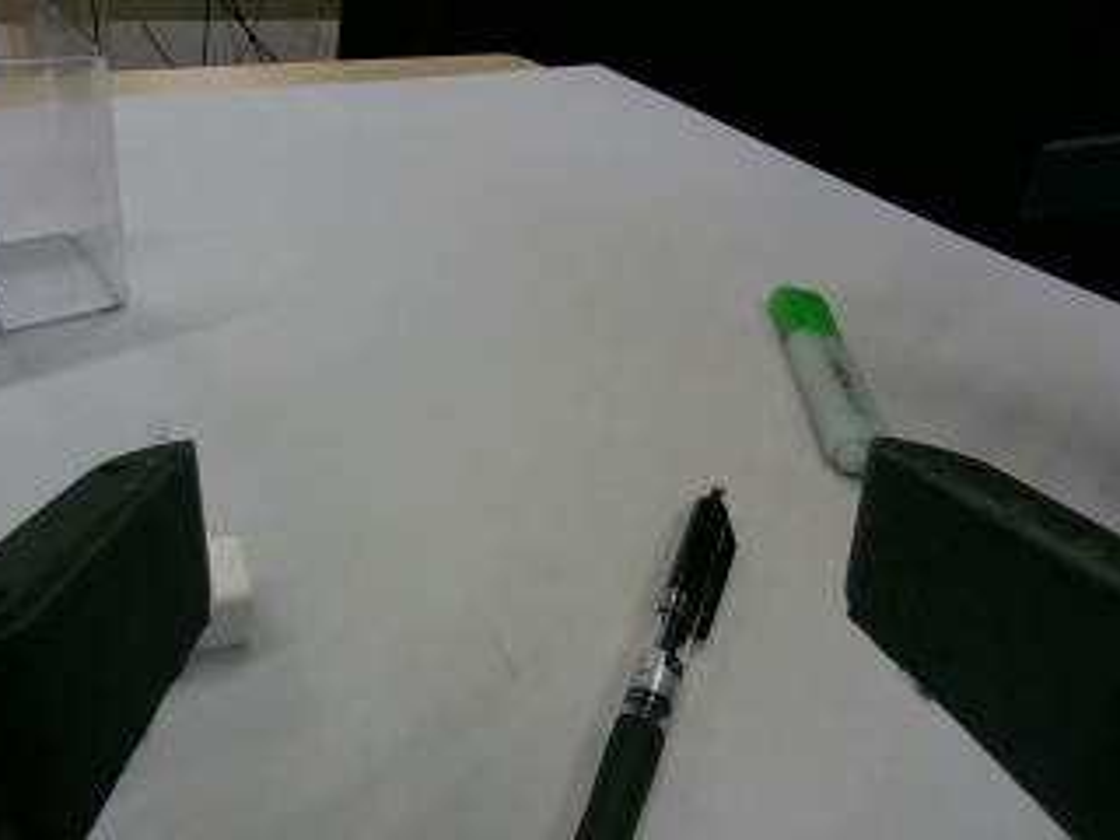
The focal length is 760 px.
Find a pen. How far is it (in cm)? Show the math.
Location: (841, 407)
Edge pixels: (799, 389), (854, 367)
Size in pixels = sqrt((854 - 799)^2 + (389 - 367)^2) = 59 px
True size ≈ 2.4 cm
Depth = focal length * true size / size in pixels = 760 * 2.4 / 59 = 30.9 cm
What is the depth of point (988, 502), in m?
0.073
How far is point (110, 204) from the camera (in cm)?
24.3
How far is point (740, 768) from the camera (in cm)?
18.0
